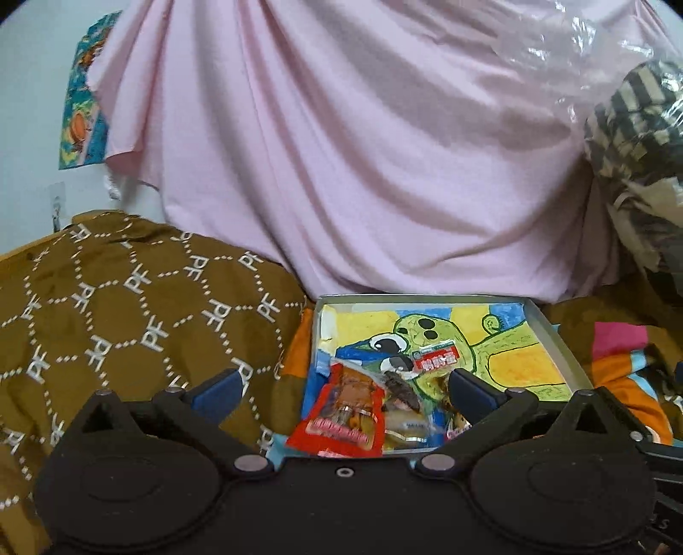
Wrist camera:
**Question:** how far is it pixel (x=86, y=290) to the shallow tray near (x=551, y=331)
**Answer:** 62.3 cm

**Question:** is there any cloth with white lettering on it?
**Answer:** yes, the brown one on the left

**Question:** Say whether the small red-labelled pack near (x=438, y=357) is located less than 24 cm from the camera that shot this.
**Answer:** No

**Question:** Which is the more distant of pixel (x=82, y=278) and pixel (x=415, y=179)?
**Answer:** Pixel (x=415, y=179)

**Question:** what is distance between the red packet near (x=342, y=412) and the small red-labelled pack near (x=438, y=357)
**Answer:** 16.0 cm

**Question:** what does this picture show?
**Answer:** a black gripper in front of a cartoon-printed tray holding a few small packets, with brown and pink fabric around it.

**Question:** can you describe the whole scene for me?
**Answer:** a black gripper reaches in from the bottom towards a tray with a bright cartoon picture of a green animal on yellow, and a few snack-like packets sit on it. a brown patterned cloth lies to the left, and a big pink cloth hangs behind. there's also some clear plastic and a checked bundle over on the right.

